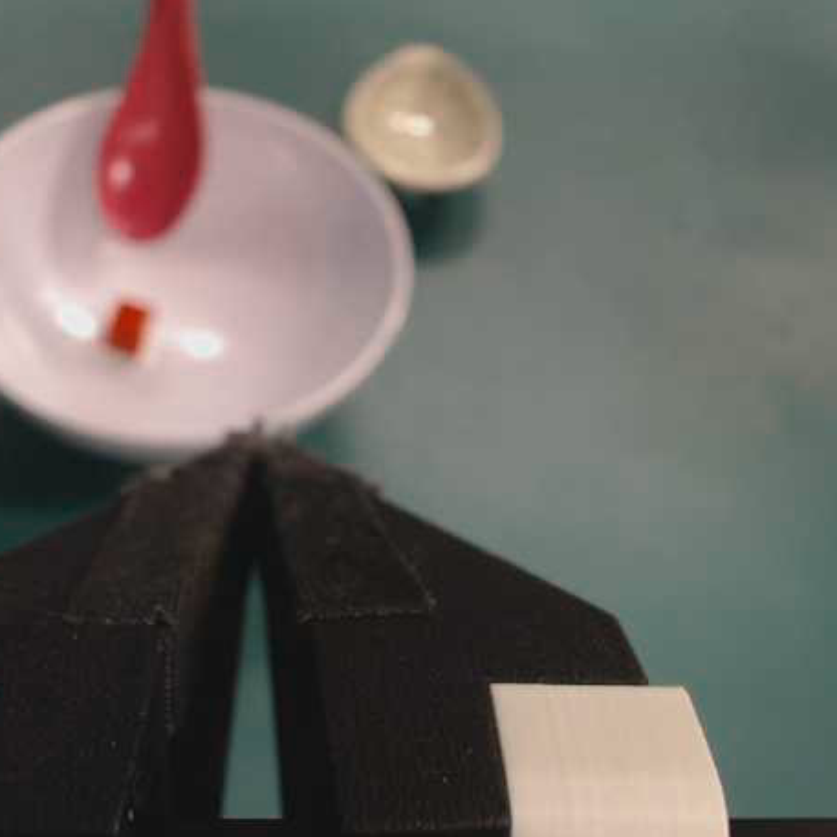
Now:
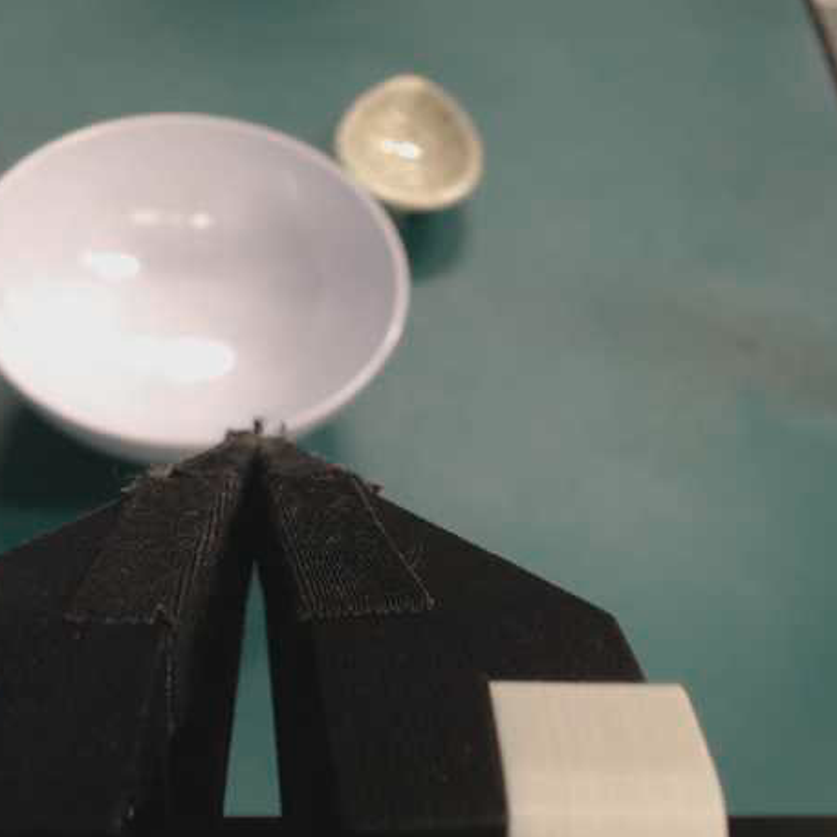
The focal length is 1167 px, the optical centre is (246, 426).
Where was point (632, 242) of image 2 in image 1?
[658, 219]
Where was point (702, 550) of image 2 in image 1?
[731, 547]
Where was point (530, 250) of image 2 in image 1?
[548, 228]
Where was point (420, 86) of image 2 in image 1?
[434, 56]
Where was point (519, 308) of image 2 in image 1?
[536, 291]
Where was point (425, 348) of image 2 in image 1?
[436, 335]
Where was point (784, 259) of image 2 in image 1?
[821, 234]
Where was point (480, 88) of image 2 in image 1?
[497, 59]
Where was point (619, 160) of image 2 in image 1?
[645, 132]
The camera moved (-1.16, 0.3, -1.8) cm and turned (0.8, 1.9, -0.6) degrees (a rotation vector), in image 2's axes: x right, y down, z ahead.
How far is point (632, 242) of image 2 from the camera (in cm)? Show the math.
Same point in image 1: (658, 219)
Lens distortion: small
Corrected for the turn = (658, 219) rotated by (-0.8, -1.9, 0.6) degrees = (616, 242)
Disparity in x = 616 - 632 = -16 px
Pixels from centre = 616 - 246 = 370 px
Depth = (focal length * move right - pixels from centre * move ahead) / disparity = (1167 * (-1.16) - 370 * (-1.8)) / (-16) = (-1353.72 - (-666)) / (-16) = -687.72 / (-16) = 43.0 cm
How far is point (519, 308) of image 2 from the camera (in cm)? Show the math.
Same point in image 1: (536, 291)
Lens distortion: small
Corrected for the turn = (536, 291) rotated by (-0.8, -1.9, 0.6) degrees = (496, 311)
Disparity in x = 496 - 519 = -23 px
Pixels from centre = 496 - 246 = 250 px
Depth = (focal length * move right - pixels from centre * move ahead) / disparity = (1167 * (-1.16) - 250 * (-1.8)) / (-23) = (-1353.72 - (-450)) / (-23) = -903.72 / (-23) = 39.3 cm
